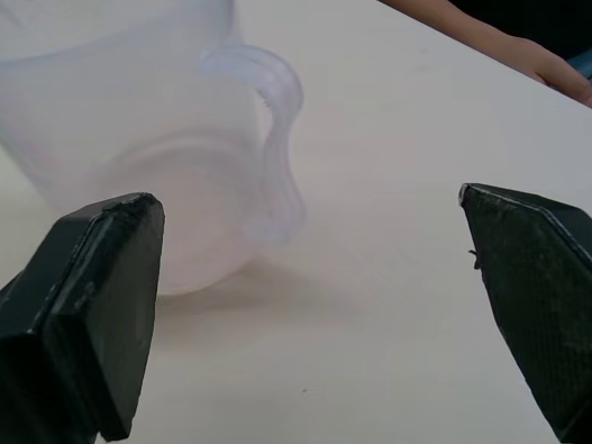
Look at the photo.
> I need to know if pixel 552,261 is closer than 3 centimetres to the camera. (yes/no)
No.
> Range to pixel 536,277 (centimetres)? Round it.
Looks like 7 centimetres.
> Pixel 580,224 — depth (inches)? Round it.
Estimated at 3 inches.
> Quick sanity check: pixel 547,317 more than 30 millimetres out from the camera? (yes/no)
Yes.
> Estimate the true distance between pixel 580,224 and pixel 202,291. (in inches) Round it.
approx 5 inches
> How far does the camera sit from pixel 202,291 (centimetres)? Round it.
It's about 15 centimetres away.
